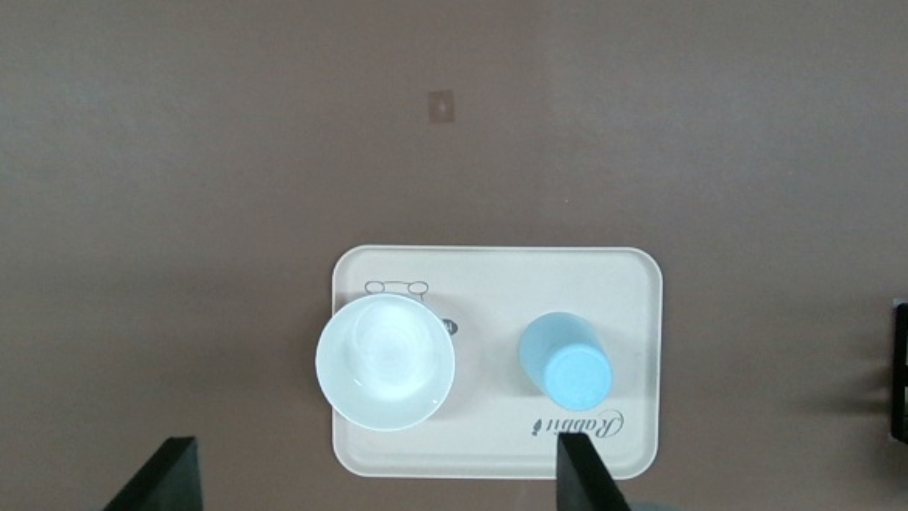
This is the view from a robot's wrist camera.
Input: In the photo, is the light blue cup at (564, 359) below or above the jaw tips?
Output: Above.
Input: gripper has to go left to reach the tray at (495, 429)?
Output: No.
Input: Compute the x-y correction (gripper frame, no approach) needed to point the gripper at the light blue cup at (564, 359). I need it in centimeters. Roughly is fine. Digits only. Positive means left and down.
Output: [-13, 8]
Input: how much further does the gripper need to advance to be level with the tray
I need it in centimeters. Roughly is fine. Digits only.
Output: 39
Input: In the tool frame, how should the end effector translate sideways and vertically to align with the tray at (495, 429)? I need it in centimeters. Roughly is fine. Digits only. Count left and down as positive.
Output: [-8, 17]
